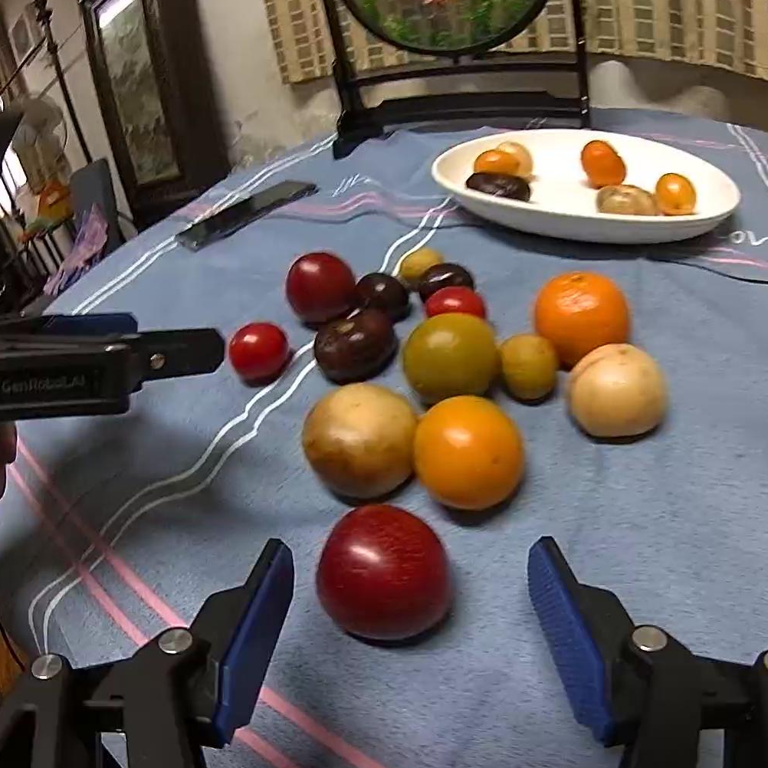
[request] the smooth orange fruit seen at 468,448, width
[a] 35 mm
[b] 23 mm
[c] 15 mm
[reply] a
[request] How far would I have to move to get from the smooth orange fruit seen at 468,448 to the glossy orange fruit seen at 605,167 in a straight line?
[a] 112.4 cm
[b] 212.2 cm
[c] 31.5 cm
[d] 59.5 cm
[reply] c
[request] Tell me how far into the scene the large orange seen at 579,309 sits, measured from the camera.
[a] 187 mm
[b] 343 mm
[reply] a
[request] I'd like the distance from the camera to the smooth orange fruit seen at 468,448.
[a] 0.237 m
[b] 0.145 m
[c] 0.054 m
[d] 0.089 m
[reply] b
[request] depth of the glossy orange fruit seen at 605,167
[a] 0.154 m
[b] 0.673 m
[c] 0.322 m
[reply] c
